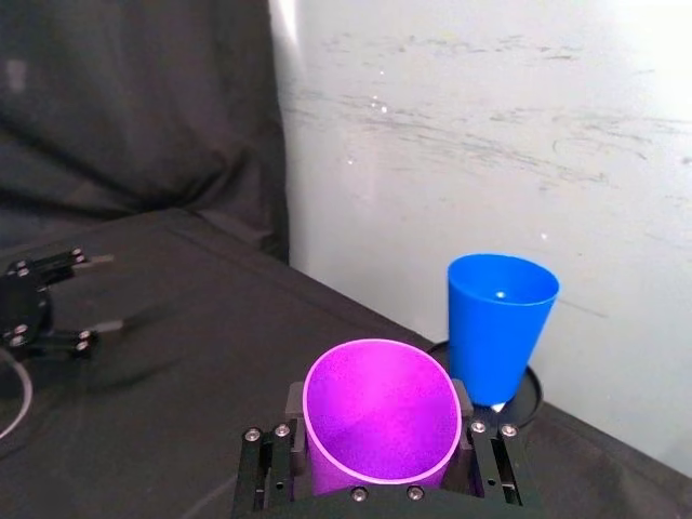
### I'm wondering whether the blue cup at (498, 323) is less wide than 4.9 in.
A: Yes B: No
A

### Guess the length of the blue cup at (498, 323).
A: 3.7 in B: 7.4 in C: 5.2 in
A

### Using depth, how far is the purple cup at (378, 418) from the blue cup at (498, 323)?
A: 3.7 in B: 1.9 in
A

